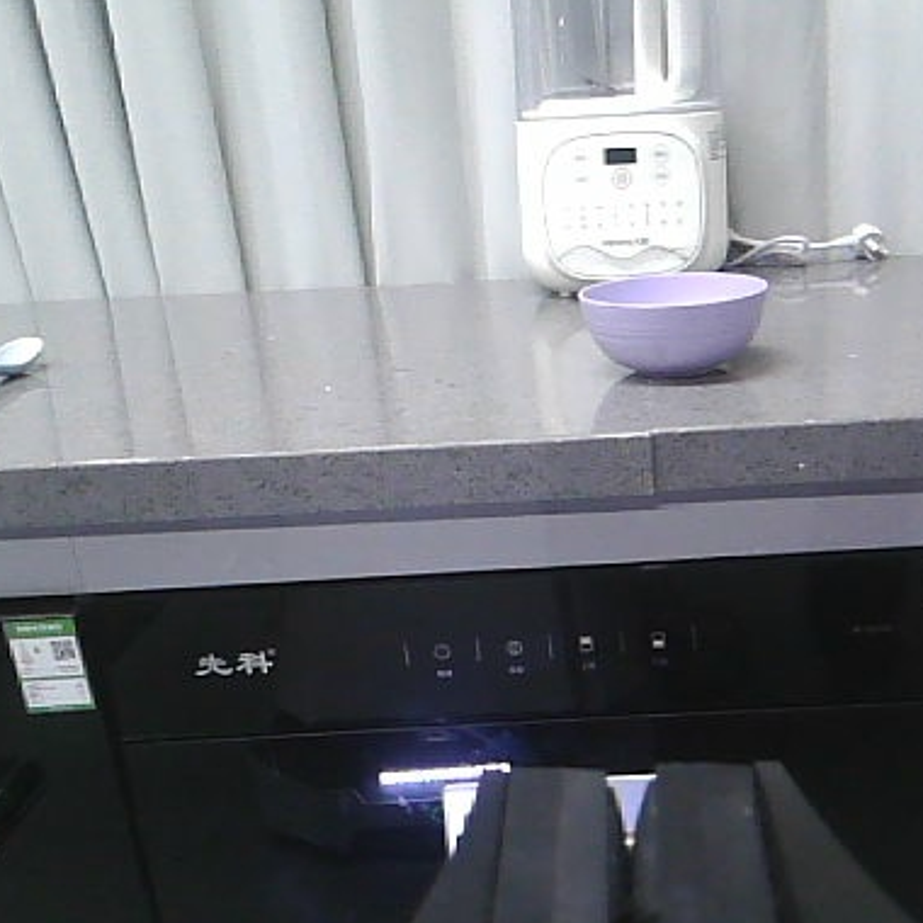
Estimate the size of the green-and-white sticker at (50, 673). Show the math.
True size: about 6.7 cm
Opposite edges: (37, 617), (60, 711)
Size in pixels = sqrt((60 - 37)^2 + (711 - 617)^2) = 97 px
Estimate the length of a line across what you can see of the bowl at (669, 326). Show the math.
True size: about 11.4 cm
Opposite edges: (592, 333), (759, 318)
Size in pixels = sqrt((759 - 592)^2 + (333 - 318)^2) = 168 px
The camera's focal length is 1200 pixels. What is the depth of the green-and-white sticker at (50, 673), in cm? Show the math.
Depth = focal length * true size / size in pixels = 1200 * 6.7 / 97 = 82.9 cm
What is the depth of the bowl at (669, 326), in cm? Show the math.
Depth = focal length * true size / size in pixels = 1200 * 11.4 / 168 = 81.4 cm
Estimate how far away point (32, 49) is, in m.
1.261
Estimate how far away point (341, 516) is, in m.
0.751
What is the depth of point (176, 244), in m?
1.323
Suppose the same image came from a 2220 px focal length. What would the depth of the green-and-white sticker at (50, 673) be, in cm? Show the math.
Depth = focal length * true size / size in pixels = 2220 * 6.7 / 97 = 153.3 cm
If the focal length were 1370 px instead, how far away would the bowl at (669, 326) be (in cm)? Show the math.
Depth = focal length * true size / size in pixels = 1370 * 11.4 / 168 = 93.0 cm
